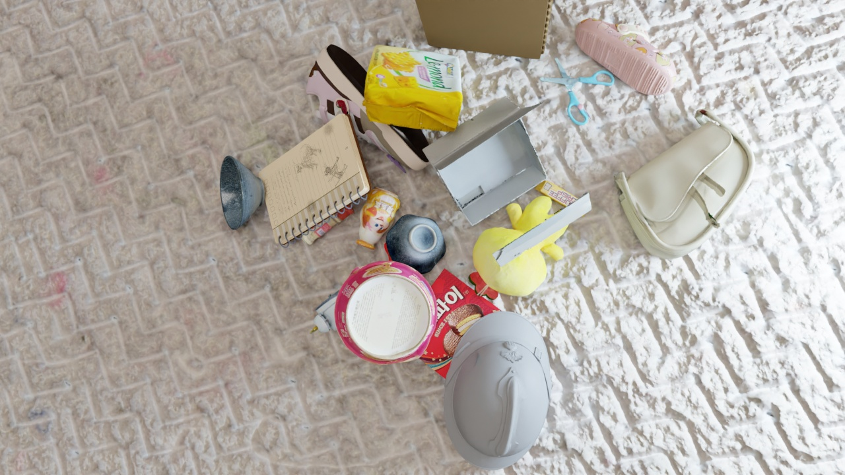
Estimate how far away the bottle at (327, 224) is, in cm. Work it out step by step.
Edges: (303, 241), (354, 204)
Real size parallel to the image plane ~ 11.5 cm
Size in pixels = sqrt((354 - 303)**2 + (241 - 204)**2) = 63 px
Focal length ~ 610 px
Depth = focal length * real size / size in pixels = 610 * 11.5 / 63 = 111.3 cm
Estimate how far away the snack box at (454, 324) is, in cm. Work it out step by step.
Edges: (475, 290), (419, 359)
Real size parallel to the image plane ~ 15.5 cm
Size in pixels = sqrt((475 - 419)**2 + (359 - 290)**2) = 89 px
Depth = focal length * real size / size in pixels = 610 * 15.5 / 89 = 106.2 cm
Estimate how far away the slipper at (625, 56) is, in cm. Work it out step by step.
Edges: (581, 20), (671, 88)
Real size parallel to the image plane ~ 19.6 cm
Size in pixels = sqrt((671 - 581)**2 + (88 - 20)**2) = 113 px
Depth = focal length * real size / size in pixels = 610 * 19.6 / 113 = 105.8 cm
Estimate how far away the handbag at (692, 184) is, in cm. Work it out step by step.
Edges: (635, 235), (749, 145)
Real size parallel to the image plane ~ 23.8 cm
Size in pixels = sqrt((749 - 635)**2 + (235 - 145)**2) = 145 px
Depth = focal length * real size / size in pixels = 610 * 23.8 / 145 = 100.1 cm
